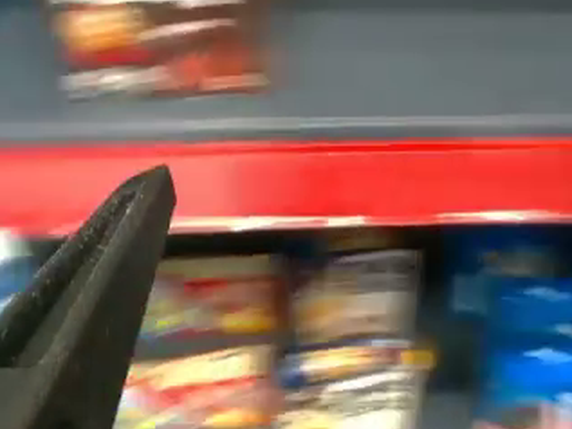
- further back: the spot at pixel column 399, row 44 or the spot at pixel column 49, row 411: spot at pixel column 399, row 44
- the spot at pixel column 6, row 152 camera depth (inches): 10
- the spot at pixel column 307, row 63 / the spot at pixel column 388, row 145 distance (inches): 3
